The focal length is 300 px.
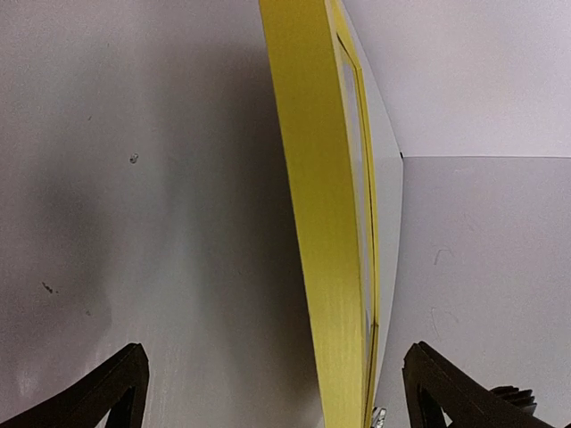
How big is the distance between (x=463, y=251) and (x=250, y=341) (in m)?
0.75

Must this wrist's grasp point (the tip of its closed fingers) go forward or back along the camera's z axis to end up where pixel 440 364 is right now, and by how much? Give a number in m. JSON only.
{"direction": "back", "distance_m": 0.019}

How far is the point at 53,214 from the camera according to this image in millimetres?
86

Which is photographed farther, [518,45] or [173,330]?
[518,45]

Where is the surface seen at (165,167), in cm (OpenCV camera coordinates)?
(-5.1, -1.9, 13.2)

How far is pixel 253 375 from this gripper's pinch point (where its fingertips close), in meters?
0.12

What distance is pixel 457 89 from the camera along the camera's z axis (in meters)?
0.54

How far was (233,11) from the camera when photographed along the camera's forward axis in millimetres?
168

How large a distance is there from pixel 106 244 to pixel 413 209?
0.86 metres

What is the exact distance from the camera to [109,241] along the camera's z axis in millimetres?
107

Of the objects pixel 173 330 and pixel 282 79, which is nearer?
pixel 282 79

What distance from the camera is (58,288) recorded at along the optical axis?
0.09m

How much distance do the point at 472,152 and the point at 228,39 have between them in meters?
0.85

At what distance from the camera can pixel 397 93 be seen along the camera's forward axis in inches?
23.86

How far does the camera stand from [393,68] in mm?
535

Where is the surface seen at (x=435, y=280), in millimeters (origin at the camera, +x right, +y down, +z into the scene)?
(433, 195, 736)

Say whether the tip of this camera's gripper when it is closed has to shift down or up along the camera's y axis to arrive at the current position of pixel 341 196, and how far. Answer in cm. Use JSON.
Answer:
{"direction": "up", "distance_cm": 5.7}

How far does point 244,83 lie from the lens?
181 millimetres

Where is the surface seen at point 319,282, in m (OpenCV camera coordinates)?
(0.017, 0.029, 0.118)

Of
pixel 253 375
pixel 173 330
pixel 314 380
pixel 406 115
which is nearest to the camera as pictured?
pixel 173 330

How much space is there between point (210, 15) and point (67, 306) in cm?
16.5

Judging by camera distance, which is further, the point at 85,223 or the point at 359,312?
the point at 359,312

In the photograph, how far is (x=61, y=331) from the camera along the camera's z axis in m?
0.09

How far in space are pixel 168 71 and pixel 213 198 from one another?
7.0cm

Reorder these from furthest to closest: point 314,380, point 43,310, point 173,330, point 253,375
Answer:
point 314,380
point 253,375
point 173,330
point 43,310

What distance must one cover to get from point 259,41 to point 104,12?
0.399 feet

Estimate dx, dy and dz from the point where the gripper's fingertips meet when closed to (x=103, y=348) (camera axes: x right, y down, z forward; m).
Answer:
(-0.070, 0.004, 0.008)
